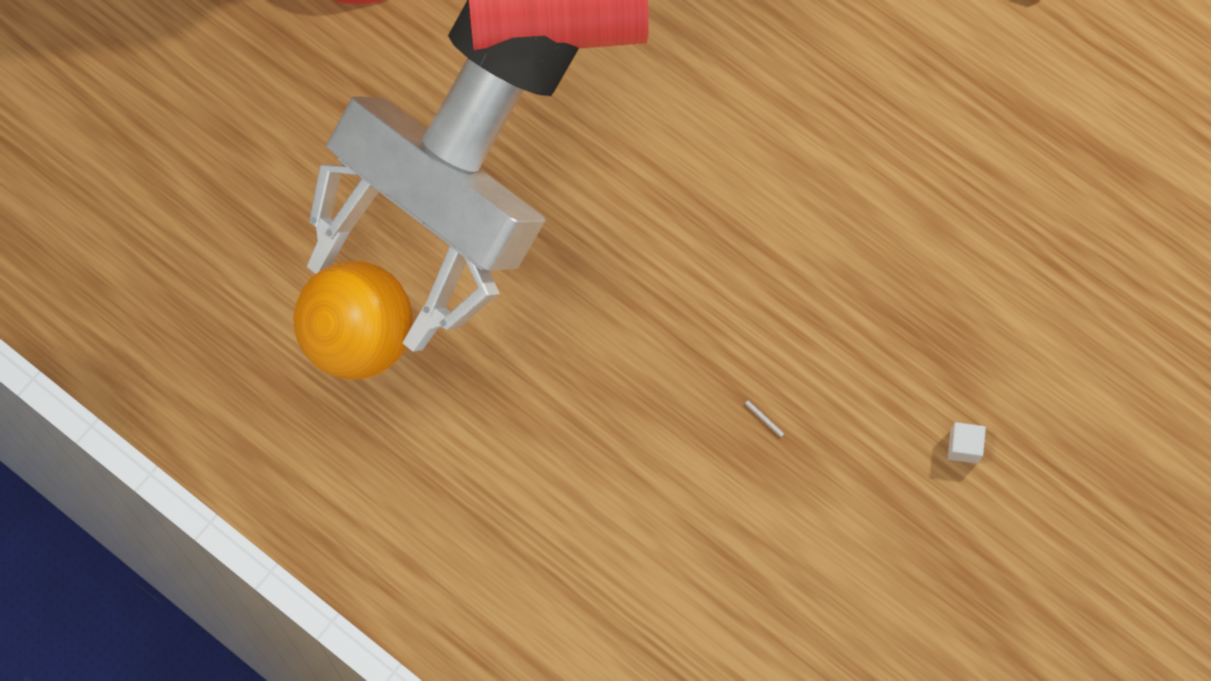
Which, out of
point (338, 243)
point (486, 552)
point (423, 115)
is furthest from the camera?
point (423, 115)

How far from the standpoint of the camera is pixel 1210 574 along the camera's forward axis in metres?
1.68

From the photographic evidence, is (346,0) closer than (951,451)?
No

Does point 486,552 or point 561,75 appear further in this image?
point 486,552

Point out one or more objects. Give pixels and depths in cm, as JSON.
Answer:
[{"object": "block", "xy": [966, 443], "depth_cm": 168.4}]

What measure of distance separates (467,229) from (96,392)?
0.42 meters

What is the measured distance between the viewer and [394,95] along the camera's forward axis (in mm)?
1793

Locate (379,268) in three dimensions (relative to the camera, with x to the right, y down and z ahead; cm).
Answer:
(-15.0, -4.8, 149.9)

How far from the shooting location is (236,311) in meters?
1.74

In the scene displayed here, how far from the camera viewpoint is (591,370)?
5.655ft

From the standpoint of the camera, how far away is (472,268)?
1459mm

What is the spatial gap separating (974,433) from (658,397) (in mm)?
239

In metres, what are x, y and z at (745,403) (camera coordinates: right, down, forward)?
(0.107, 0.048, 1.713)

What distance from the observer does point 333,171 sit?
4.923 feet

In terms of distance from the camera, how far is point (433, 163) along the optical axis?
4.755ft

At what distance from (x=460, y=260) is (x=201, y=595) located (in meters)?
0.50

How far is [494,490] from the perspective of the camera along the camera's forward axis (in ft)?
5.56

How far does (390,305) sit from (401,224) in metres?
0.29
